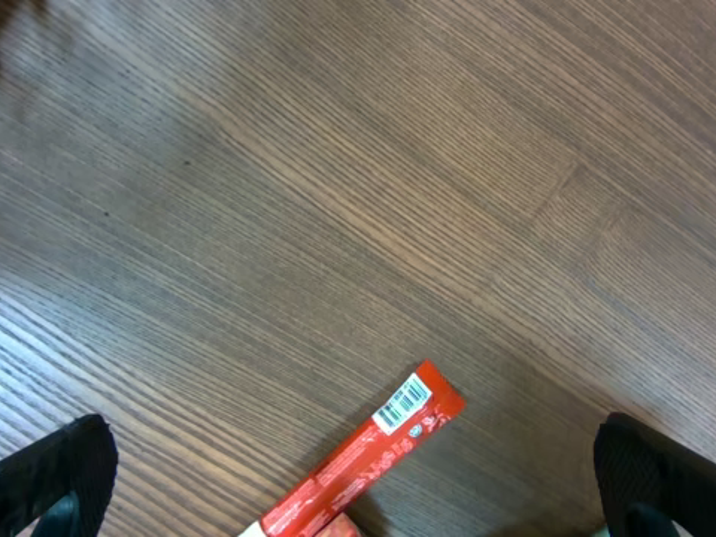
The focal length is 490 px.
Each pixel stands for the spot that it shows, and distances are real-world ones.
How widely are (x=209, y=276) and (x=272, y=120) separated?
0.083 m

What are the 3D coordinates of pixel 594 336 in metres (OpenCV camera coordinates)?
(0.132, 0.038, 0.269)

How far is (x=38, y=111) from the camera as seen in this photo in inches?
8.83

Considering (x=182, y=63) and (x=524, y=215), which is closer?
(x=182, y=63)

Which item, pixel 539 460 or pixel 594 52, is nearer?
pixel 594 52

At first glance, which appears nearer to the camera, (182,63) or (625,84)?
(182,63)

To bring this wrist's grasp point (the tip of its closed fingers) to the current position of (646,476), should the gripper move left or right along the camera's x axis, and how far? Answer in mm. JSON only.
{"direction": "right", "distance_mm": 48}

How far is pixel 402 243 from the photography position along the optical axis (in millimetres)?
251

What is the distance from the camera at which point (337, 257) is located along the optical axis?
248 mm

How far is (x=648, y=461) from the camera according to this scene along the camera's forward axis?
0.255 ft

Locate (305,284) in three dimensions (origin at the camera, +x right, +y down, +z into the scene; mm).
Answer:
(-27, 8, 248)

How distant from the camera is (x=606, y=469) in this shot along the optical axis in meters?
0.091

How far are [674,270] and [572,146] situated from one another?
0.094m

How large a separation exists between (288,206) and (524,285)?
0.132 meters

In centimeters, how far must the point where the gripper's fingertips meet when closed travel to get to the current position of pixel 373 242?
16.1

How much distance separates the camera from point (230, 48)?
0.753ft

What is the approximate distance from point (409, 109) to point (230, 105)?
0.287 ft

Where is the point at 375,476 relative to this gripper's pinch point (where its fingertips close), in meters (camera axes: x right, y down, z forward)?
(0.010, 0.078, 0.165)

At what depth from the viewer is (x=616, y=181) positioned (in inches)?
10.18

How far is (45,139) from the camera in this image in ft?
0.743

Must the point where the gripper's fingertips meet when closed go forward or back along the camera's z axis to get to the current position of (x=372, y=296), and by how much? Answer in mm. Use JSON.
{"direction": "forward", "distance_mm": 158}

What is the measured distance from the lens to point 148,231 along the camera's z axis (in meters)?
0.237

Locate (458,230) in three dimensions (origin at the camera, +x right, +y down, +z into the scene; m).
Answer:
(0.052, -0.020, 0.253)

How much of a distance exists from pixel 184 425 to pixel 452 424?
14.4cm

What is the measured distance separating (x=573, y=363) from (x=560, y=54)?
165 mm

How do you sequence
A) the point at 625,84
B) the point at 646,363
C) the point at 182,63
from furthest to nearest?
the point at 646,363
the point at 625,84
the point at 182,63

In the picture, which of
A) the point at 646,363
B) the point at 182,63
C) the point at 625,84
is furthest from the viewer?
the point at 646,363
